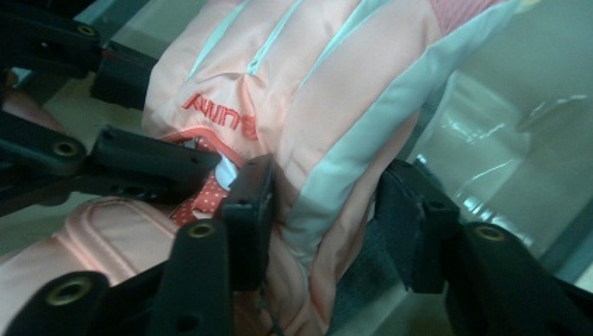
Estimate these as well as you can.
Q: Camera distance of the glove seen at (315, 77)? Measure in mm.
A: Somewhere near 87 mm.
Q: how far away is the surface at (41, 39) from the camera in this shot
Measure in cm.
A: 11.1 cm, roughly.
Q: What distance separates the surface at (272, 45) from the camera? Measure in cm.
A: Roughly 9.7 cm from the viewpoint.
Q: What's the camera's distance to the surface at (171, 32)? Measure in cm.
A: The surface at (171, 32) sits about 16.3 cm away.
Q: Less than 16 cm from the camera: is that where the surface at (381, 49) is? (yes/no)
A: yes
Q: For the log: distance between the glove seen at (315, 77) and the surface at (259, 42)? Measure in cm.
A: approx 2.6 cm
